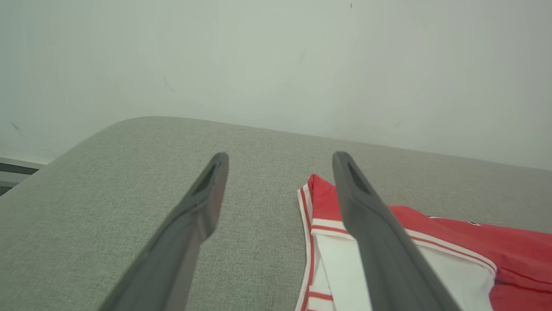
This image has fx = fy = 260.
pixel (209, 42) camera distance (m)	0.581
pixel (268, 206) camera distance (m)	0.292
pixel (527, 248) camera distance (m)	0.256
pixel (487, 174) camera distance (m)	0.435
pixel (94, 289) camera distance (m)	0.201
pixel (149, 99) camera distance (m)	0.648
